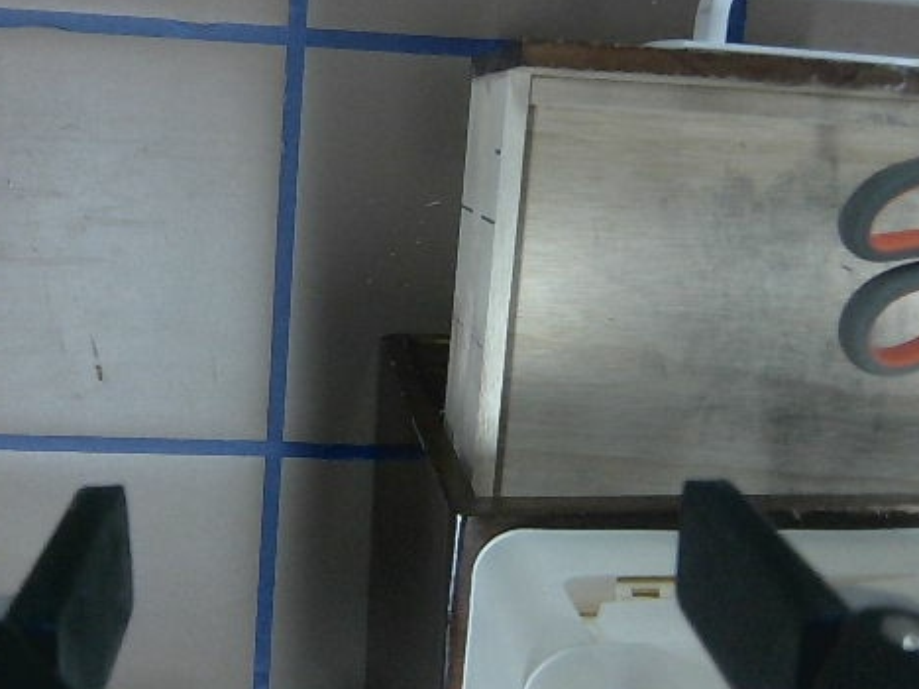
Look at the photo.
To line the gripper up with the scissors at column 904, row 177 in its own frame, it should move 9.0 inches to the right and 1.1 inches up.
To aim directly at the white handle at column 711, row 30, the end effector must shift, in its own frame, up.
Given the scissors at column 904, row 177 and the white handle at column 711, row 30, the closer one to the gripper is the white handle.
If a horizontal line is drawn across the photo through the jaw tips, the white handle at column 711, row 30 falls above it.
